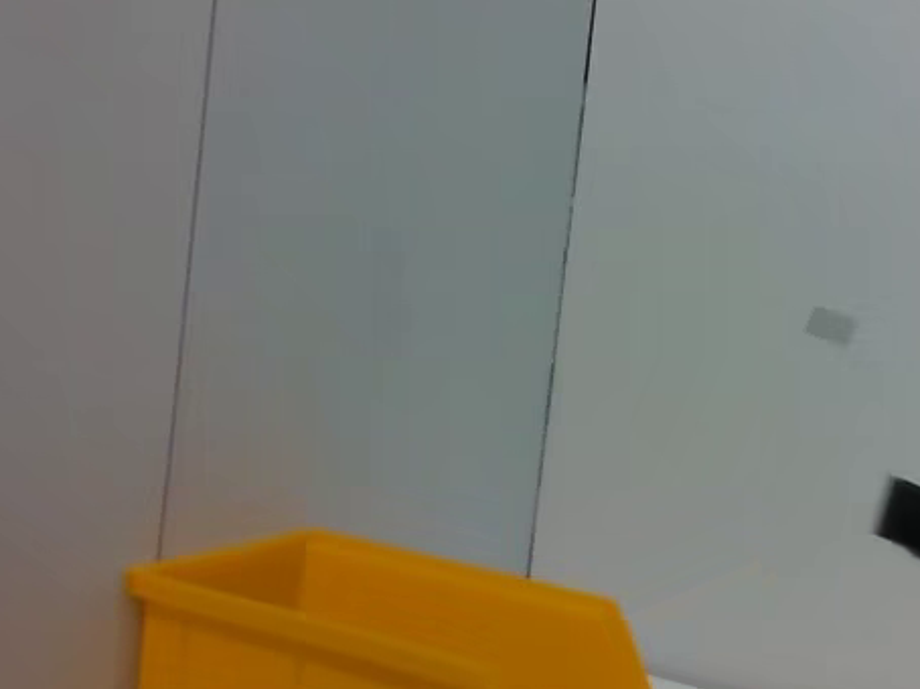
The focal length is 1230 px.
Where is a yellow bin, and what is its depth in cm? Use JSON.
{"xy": [491, 687], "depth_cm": 47.3}
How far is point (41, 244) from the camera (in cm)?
48.6
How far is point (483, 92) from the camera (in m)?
0.779
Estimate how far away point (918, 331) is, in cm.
81.2
